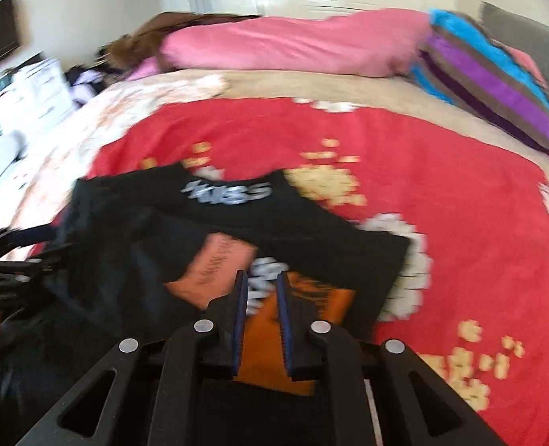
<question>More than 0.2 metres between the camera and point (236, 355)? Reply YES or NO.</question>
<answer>NO</answer>
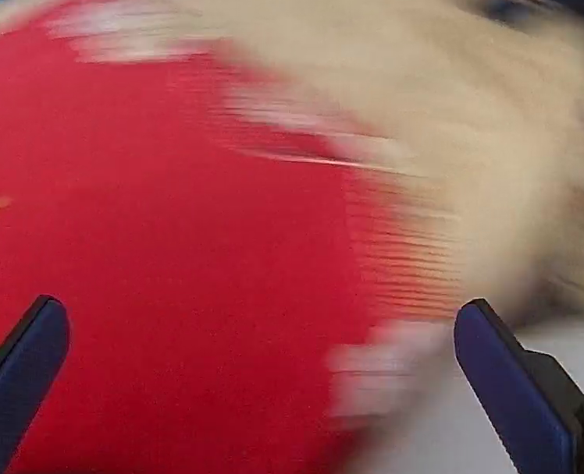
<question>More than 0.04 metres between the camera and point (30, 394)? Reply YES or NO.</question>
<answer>YES</answer>
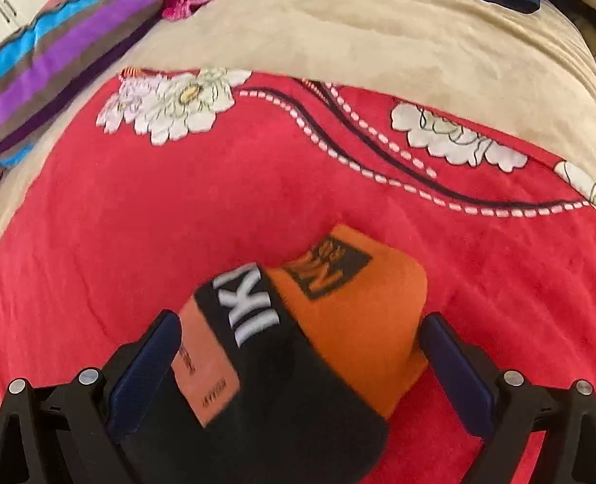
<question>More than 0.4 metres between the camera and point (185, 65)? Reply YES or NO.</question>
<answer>NO</answer>
